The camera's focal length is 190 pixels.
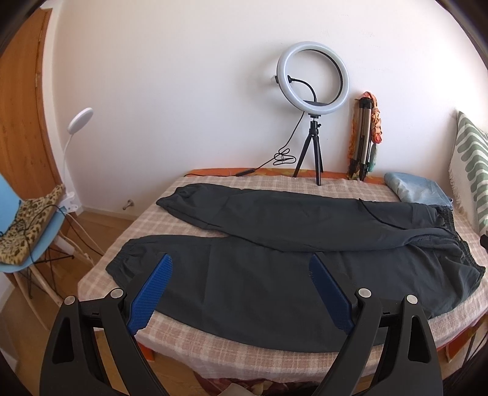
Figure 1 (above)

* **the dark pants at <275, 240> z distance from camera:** 348 mm
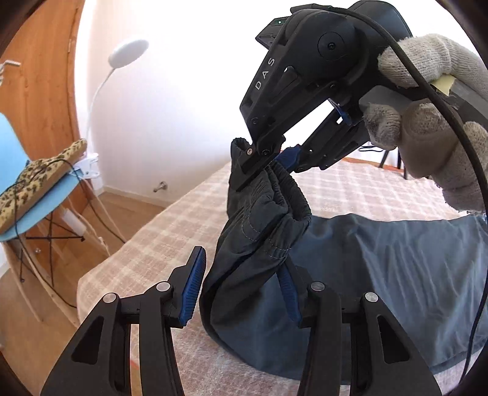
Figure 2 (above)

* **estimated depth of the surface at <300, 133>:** 567 mm
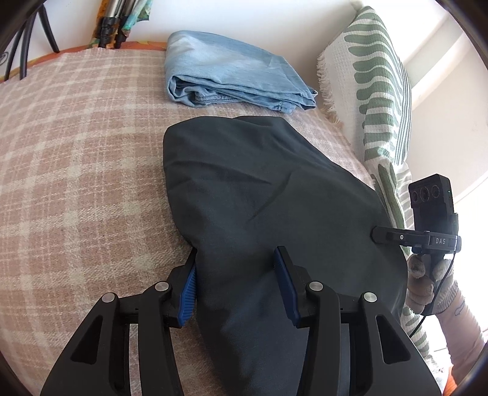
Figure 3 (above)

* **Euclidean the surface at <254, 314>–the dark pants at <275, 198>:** 80 mm
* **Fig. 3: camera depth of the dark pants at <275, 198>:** 134 mm
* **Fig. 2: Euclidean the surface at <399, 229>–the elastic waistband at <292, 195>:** 197 mm
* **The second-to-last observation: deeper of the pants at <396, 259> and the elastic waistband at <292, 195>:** The pants
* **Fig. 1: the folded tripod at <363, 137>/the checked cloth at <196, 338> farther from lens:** The folded tripod
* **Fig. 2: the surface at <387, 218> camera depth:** 231 mm
